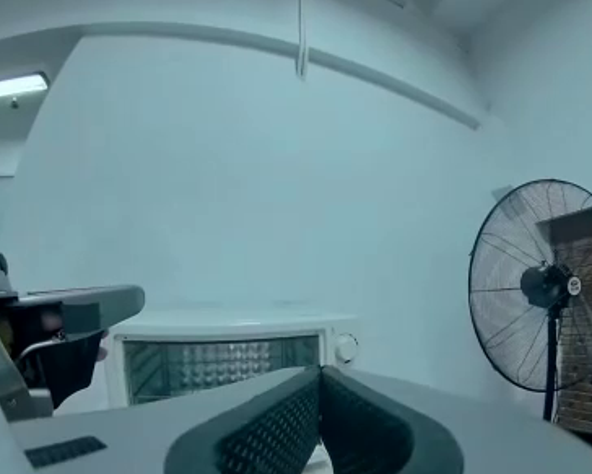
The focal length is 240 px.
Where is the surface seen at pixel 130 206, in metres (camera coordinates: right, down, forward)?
(-0.518, -0.100, 0.707)

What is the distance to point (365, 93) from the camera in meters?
1.080

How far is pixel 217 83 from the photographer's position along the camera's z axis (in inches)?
34.47

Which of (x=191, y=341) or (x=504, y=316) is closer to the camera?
(x=191, y=341)

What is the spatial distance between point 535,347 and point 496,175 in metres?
1.150

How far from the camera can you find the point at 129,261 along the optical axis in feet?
2.202

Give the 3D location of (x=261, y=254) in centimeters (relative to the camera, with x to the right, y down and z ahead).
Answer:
(-11.2, 5.7, 78.4)

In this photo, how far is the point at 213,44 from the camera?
0.912m

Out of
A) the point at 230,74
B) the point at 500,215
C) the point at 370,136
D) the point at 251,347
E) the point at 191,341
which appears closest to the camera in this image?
the point at 191,341

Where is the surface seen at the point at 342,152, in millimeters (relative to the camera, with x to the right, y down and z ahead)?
(183, -346, 958)

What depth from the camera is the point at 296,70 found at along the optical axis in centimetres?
99.5

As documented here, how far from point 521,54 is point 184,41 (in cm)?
202.0

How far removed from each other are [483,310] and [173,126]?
1.220 metres

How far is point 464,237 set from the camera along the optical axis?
106.7 centimetres

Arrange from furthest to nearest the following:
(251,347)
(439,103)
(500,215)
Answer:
(439,103)
(500,215)
(251,347)

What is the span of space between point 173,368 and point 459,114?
1.848m

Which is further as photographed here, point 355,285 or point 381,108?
point 381,108

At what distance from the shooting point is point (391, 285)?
2.909 ft

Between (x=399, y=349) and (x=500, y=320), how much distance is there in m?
0.387

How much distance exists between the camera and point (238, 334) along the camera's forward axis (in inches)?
14.01

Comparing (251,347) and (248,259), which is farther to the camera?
(248,259)

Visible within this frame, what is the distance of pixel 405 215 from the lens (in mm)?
980

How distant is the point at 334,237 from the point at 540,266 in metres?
0.801
